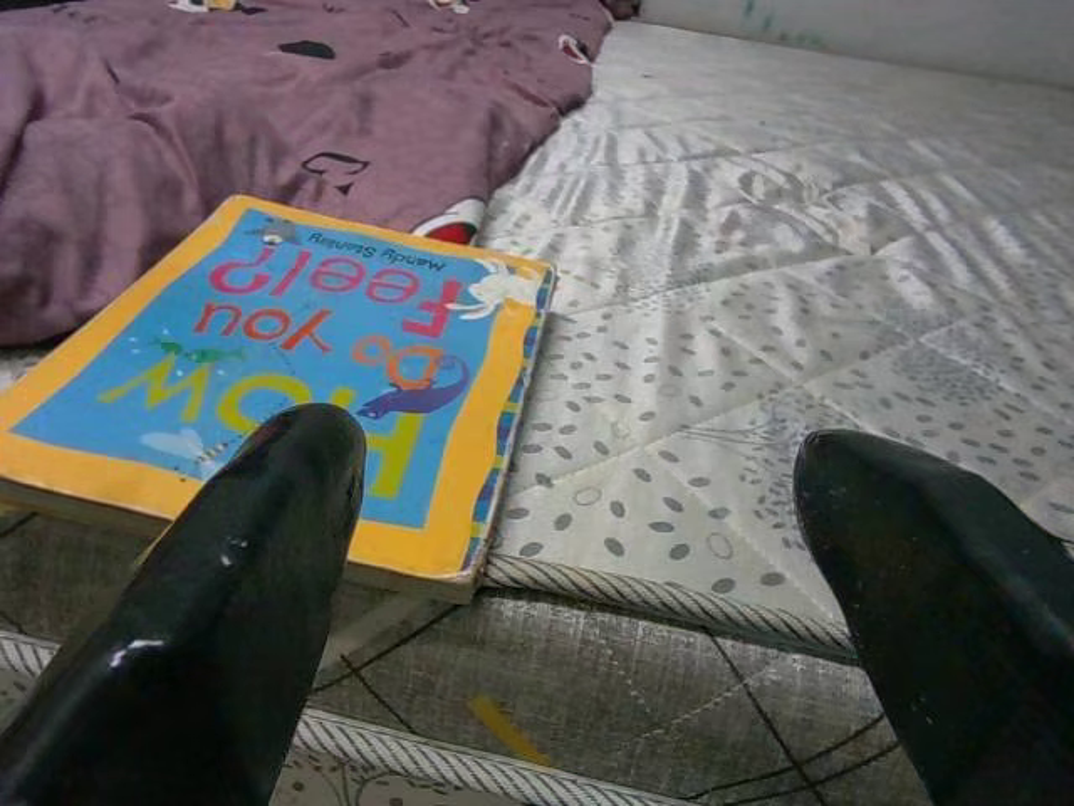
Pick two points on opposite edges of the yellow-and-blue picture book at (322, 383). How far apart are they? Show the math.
Real size ≈ 17.0 cm
Opposite edges: (81, 327), (518, 429)
Apparent size = √((518 − 81)² + (429 − 327)²) = 449 px
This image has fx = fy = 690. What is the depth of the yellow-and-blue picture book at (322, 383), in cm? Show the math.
Depth = focal length × real size / apparent size = 690 × 17.0 / 449 = 26.1 cm
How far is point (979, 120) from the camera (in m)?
0.92
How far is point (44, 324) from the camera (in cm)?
27.8
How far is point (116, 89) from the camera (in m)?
0.35
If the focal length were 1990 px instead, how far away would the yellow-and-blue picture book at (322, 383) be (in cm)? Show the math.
Depth = focal length × real size / apparent size = 1990 × 17.0 / 449 = 75.3 cm
